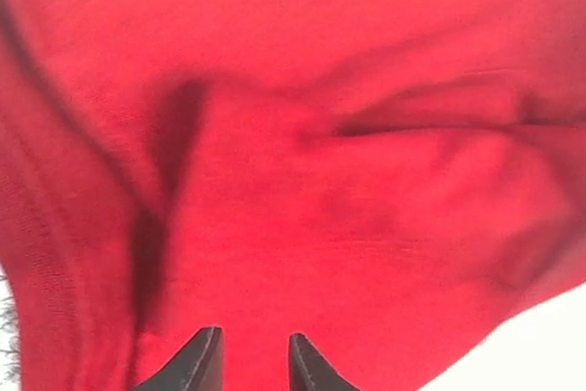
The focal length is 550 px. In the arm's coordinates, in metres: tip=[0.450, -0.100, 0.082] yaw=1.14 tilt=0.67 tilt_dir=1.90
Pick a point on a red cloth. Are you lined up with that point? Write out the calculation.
Red cloth: pixel (368, 144)
Going straight down, the gripper lands at: (180, 275)
Offset right in the picture ≈ 0.079 m
Offset up in the picture ≈ 0.037 m
Picture right, in the arm's axes = (cos(yaw), sin(yaw)) = (cos(1.14), sin(1.14)) = (0.418, 0.909)
Picture up, in the arm's axes = (-sin(yaw), cos(yaw)) = (-0.909, 0.418)
Move = offset right × picture right + offset up × picture up = 0.079 × (0.418, 0.909) + 0.037 × (-0.909, 0.418) = (-0.001, 0.087) m
Goal = tip + move = (0.450, -0.100) + (-0.001, 0.087) = (0.449, -0.013) m
Length of the move = √((-0.001)² + 0.087²) = 0.087 m
Lined up (within 0.02 m)? 0.087 ≥ 0.02, so no
